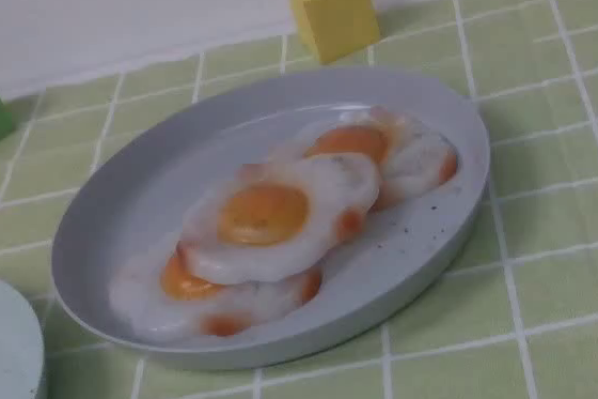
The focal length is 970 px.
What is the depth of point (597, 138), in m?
0.404
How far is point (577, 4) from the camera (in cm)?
48.8
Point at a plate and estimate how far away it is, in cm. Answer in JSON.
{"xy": [221, 135], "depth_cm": 46.6}
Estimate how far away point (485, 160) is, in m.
0.386
